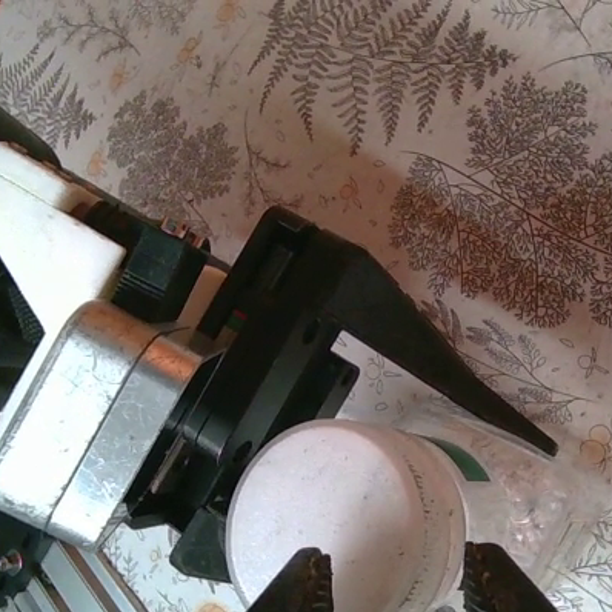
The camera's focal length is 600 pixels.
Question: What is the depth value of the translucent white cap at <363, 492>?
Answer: roughly 4.3 inches

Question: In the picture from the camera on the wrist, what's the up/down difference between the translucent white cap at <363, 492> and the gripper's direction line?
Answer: up: 0.1 inches

